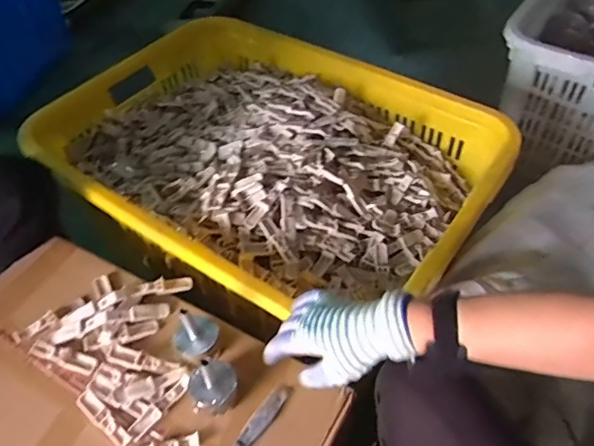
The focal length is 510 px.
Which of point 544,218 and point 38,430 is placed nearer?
point 38,430

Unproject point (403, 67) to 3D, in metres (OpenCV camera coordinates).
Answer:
(0.455, -0.662, 2.199)

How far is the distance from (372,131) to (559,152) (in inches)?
21.08

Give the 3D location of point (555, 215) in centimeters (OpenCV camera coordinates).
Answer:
(52.5, -1.6, 102.4)

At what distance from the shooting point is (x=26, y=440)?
0.659 metres

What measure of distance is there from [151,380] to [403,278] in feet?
1.391

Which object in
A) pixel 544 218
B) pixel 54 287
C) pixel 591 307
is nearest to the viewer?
pixel 591 307

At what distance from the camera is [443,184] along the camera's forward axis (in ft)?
3.309

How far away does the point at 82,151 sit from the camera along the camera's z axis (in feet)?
3.590

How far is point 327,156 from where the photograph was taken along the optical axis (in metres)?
0.919

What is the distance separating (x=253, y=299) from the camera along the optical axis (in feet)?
2.382

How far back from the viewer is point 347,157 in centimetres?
97.2

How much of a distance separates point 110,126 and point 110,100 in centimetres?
5.7

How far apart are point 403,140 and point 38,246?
71.8 centimetres

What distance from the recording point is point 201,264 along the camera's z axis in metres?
0.764

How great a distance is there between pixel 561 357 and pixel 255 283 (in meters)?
0.407

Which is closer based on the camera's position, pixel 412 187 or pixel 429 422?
pixel 429 422

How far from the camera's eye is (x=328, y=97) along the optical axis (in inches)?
41.88

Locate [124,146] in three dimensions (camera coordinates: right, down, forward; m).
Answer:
(-0.360, -0.159, 1.081)

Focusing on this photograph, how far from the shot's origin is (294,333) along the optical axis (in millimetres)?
532

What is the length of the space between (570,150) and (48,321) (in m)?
1.183

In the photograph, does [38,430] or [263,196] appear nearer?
[38,430]

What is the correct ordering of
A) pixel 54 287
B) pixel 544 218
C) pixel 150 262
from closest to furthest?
pixel 54 287 < pixel 150 262 < pixel 544 218
